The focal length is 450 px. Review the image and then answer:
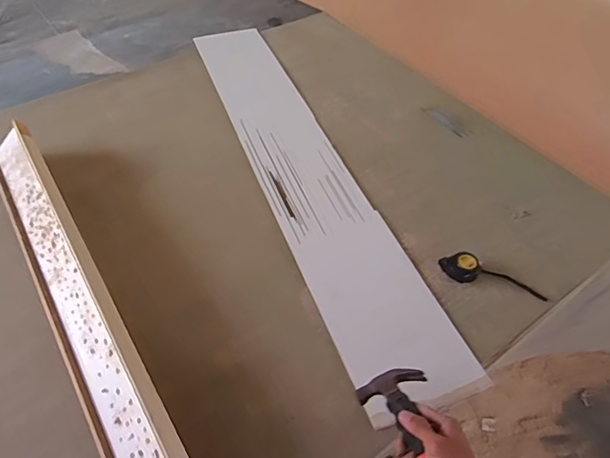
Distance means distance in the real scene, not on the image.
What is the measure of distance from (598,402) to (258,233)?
4.057ft

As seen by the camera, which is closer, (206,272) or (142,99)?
(206,272)

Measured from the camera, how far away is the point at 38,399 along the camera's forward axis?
0.698 metres

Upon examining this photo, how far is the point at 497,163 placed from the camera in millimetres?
1023

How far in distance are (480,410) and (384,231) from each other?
31.48 inches

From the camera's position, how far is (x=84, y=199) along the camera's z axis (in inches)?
35.27

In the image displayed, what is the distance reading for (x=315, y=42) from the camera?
54.12 inches

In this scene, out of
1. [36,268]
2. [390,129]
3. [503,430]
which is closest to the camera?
[36,268]

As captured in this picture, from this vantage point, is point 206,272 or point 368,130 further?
point 368,130

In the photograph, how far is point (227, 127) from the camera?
1.136 metres

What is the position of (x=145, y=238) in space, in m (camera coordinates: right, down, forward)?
(-0.313, 0.019, 0.884)

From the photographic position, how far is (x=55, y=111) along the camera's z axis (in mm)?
1154

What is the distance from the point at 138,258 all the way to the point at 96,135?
36.7cm

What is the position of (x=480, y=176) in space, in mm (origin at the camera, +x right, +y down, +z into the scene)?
(395, -118, 1012)

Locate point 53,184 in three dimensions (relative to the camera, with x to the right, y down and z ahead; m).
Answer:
(-0.505, -0.088, 0.905)

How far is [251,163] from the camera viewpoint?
3.477ft

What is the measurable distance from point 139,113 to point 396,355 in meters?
0.829

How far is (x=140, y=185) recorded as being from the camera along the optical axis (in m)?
0.956

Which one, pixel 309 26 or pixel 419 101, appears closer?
pixel 419 101

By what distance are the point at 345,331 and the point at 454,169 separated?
1.607 ft

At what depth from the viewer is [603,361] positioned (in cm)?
149.2

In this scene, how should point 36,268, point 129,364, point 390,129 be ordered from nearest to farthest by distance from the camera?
point 129,364, point 36,268, point 390,129

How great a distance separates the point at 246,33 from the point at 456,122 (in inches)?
28.72
